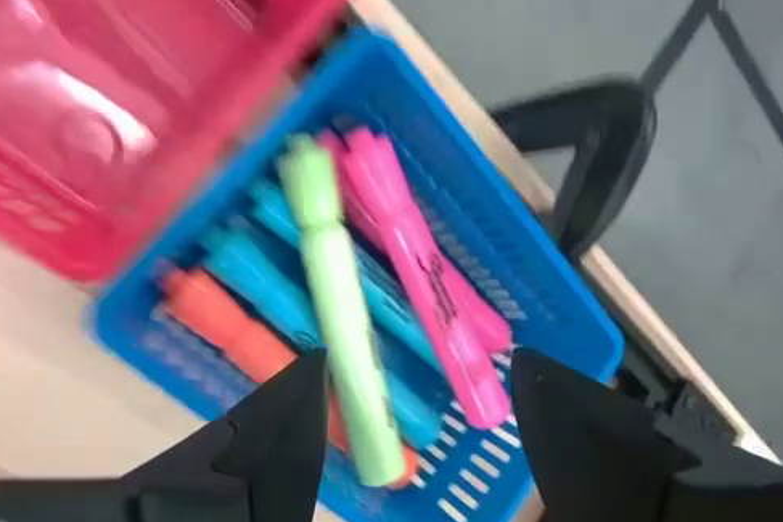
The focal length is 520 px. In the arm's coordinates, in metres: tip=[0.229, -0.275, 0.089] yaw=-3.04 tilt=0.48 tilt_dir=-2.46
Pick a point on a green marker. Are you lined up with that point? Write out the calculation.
Green marker: pixel (335, 320)
Where the gripper would land: (315, 310)
Error right in the image ~ 0.006 m
Error up in the image ~ -0.004 m
Image right, in the arm's axes = (cos(yaw), sin(yaw)) = (cos(-3.04), sin(-3.04)) = (-0.995, -0.101)
Image up, in the arm's axes = (-sin(yaw), cos(yaw)) = (0.101, -0.995)
Move = error right * image right + error up * image up = 0.006 * (-0.995, -0.101) + (-0.004) * (0.101, -0.995) = (-0.006, 0.003) m
New position = tip + move = (0.229, -0.275) + (-0.006, 0.003) = (0.223, -0.272) m
Distance to move = sqrt((-0.006)**2 + 0.003**2) = 0.007 m
Lined up (within 0.02 m)? 0.007 < 0.02, so yes
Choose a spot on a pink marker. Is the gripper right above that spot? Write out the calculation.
Pink marker: pixel (415, 289)
Where the gripper would land: (315, 310)
Error right in the image ~ 0.036 m
Error up in the image ~ 0.005 m
Image right, in the arm's axes = (cos(yaw), sin(yaw)) = (cos(-3.04), sin(-3.04)) = (-0.995, -0.101)
Image up, in the arm's axes = (-sin(yaw), cos(yaw)) = (0.101, -0.995)
Move = error right * image right + error up * image up = 0.036 * (-0.995, -0.101) + 0.005 * (0.101, -0.995) = (-0.035, -0.009) m
New position = tip + move = (0.229, -0.275) + (-0.035, -0.009) = (0.194, -0.284) m
Distance to move = sqrt((-0.035)**2 + (-0.009)**2) = 0.036 m
Lined up (within 0.02 m)? 0.036 >= 0.02, so no
